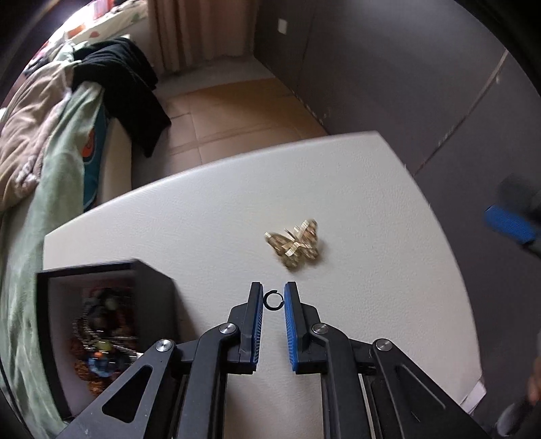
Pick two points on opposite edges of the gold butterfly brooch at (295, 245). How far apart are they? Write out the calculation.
Real size: about 3.4 cm
Endpoints: (275, 252), (317, 238)
Size in pixels = sqrt((317 - 275)^2 + (252 - 238)^2) = 44 px
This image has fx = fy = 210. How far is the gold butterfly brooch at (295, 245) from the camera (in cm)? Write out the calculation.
Distance = focal length * real size / size in pixels = 210 * 3.4 / 44 = 16.2 cm
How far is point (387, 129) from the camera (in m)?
0.52
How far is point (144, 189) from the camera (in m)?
0.16
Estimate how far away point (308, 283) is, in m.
0.15
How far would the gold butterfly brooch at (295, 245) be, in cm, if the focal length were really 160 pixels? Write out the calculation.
Distance = focal length * real size / size in pixels = 160 * 3.4 / 44 = 12.4 cm
